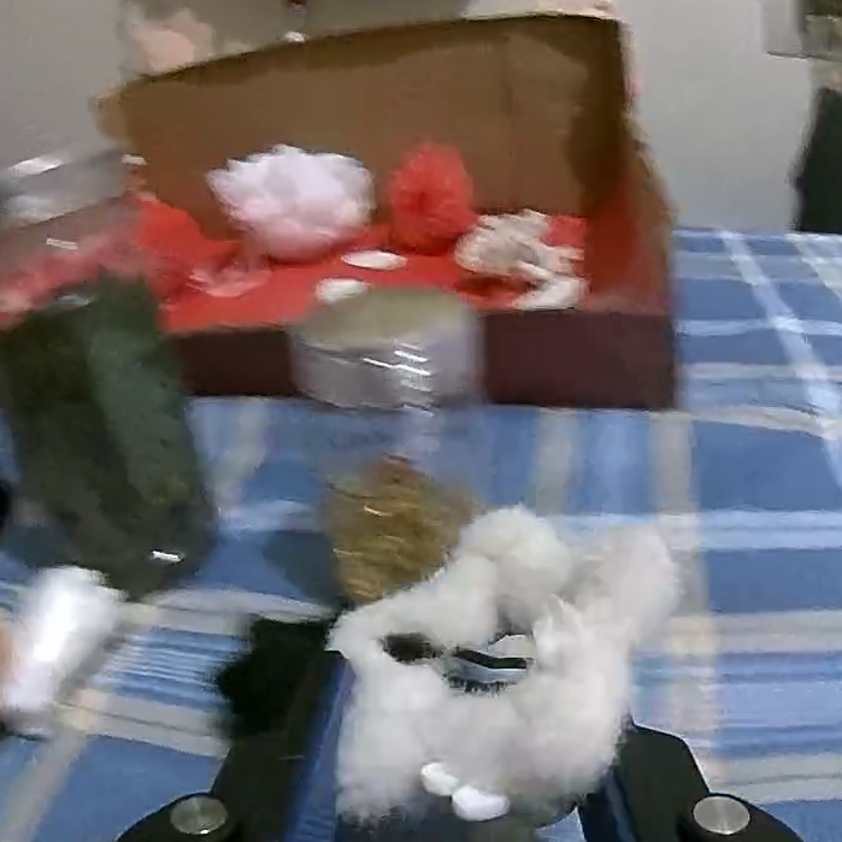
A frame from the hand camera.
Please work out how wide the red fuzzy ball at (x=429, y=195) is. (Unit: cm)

~4.9 cm

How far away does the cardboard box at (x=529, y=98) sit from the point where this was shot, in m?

~0.432 m

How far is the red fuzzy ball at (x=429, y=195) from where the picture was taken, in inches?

~16.1 in

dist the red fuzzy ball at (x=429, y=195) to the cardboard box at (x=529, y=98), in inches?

~4.1 in

